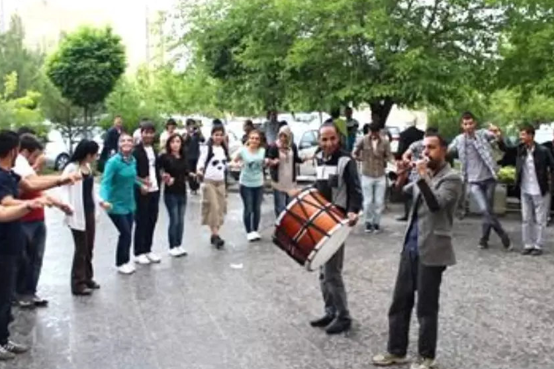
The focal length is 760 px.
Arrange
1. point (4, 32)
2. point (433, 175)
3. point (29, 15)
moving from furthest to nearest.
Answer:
point (29, 15) > point (4, 32) > point (433, 175)

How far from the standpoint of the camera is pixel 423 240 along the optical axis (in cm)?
549

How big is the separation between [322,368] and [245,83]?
34.1 ft

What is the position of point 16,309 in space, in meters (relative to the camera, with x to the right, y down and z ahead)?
(-2.49, 1.19, 7.30)

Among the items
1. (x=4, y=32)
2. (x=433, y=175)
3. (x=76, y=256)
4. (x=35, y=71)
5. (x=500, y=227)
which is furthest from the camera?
(x=35, y=71)

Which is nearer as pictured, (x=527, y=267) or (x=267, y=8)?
(x=527, y=267)

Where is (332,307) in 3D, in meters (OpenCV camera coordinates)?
(0.49, 1.07, 6.64)

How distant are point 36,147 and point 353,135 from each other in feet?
31.0

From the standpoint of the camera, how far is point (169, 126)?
445 inches

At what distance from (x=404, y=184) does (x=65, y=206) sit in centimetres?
299

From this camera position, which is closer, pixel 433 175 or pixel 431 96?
pixel 433 175

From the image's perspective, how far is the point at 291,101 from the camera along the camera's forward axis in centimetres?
1439

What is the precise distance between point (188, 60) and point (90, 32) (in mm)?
5625

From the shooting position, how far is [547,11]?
41.2 ft

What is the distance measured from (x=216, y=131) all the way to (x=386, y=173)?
313 centimetres

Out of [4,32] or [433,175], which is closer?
[433,175]

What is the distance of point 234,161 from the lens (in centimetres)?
1116

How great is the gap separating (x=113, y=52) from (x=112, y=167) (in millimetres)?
15992

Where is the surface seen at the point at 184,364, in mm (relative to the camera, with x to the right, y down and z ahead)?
(-699, 1353, 5728)

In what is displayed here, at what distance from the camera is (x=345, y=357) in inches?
233

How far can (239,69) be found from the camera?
16106 mm

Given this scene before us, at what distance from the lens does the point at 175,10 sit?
1788cm

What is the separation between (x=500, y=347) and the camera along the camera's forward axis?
613 centimetres
